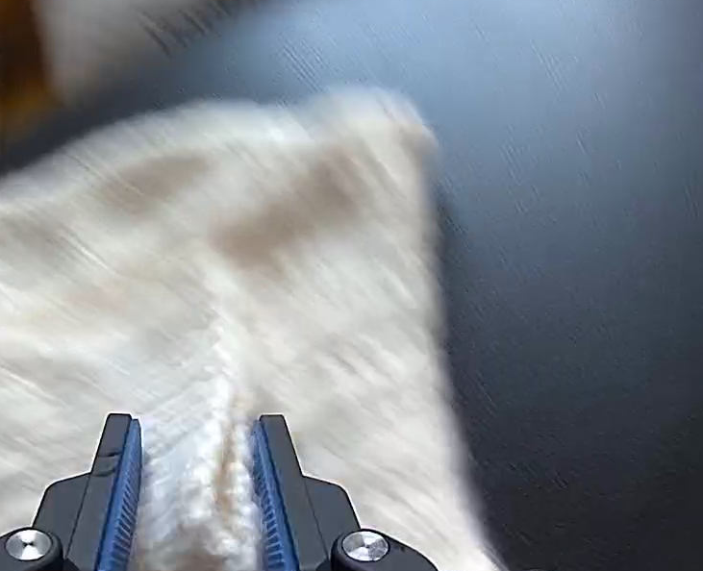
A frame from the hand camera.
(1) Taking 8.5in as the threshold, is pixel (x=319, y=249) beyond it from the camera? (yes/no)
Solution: no
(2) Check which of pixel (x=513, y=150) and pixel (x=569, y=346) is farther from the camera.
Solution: pixel (x=513, y=150)
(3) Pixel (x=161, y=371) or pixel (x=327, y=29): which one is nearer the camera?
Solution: pixel (x=161, y=371)
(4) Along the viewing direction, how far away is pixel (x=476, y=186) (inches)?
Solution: 6.6in
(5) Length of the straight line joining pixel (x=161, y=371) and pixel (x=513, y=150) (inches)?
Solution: 4.6in
